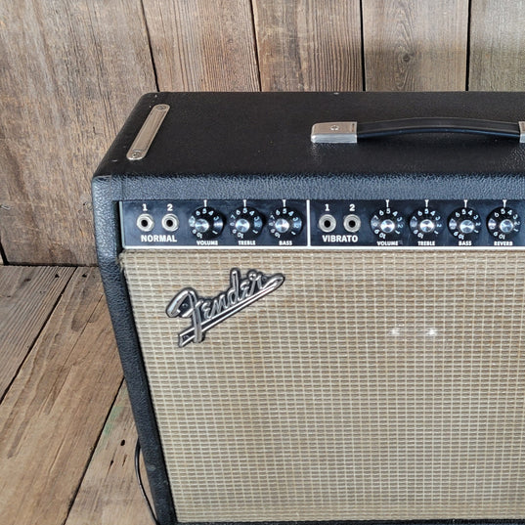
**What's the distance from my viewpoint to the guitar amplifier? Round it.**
about 1.2 m

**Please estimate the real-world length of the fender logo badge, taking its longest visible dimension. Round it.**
about 0.1 m

